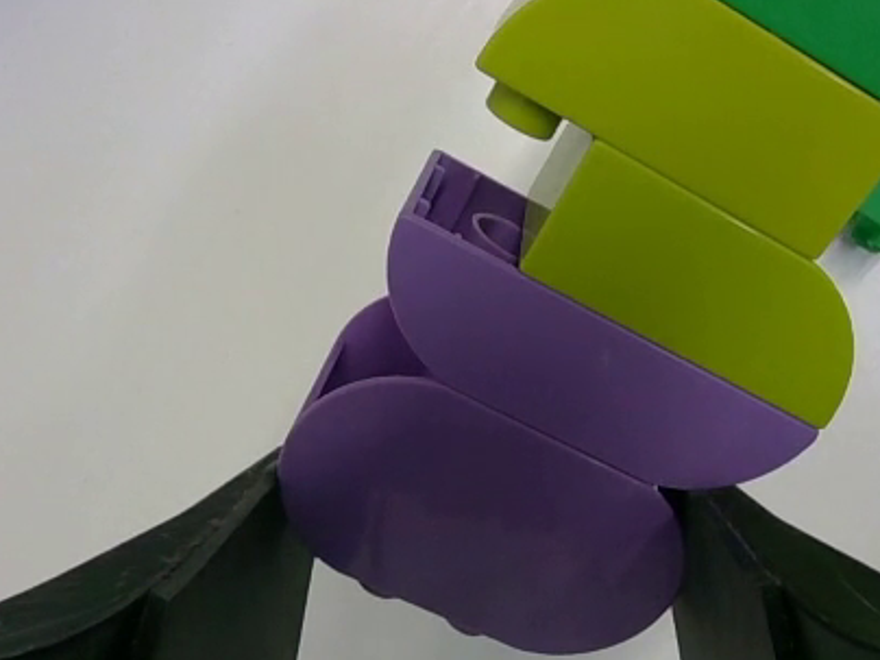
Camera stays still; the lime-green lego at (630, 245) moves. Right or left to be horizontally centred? left
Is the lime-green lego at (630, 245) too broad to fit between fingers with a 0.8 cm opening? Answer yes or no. yes
